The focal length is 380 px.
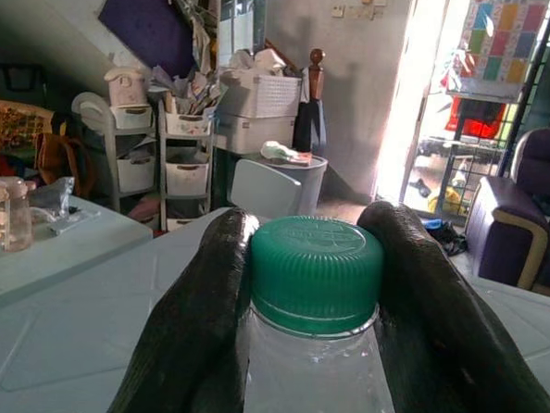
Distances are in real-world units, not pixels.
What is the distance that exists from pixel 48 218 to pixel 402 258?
1219 millimetres

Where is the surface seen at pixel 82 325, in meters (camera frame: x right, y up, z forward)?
(-0.184, -0.114, 0.359)

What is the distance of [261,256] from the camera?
79mm

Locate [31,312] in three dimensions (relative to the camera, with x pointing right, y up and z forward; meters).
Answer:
(-0.240, -0.105, 0.372)

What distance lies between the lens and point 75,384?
29.3 cm

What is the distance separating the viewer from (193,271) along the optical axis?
0.233ft

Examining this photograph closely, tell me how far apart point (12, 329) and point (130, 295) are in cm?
10.7

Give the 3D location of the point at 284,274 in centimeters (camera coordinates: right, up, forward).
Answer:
(0.2, -1.4, 7.5)

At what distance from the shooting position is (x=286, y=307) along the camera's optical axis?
0.077 meters

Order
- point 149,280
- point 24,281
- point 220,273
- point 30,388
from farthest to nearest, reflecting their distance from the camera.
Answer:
point 24,281 > point 149,280 > point 30,388 > point 220,273

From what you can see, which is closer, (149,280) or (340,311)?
(340,311)

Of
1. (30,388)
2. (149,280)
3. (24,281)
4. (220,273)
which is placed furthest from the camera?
(24,281)

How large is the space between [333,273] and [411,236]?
0.019m

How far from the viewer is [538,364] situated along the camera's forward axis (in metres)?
0.375

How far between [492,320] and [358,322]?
0.025 m

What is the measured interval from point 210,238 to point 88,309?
1.183 feet

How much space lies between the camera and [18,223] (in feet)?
3.086

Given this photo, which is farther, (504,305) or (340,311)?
(504,305)

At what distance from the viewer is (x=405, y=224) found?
84 millimetres

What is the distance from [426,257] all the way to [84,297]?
16.33 inches

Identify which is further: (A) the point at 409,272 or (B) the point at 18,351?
(B) the point at 18,351

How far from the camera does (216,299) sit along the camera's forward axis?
0.063 meters

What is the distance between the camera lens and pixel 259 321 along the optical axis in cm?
8.1
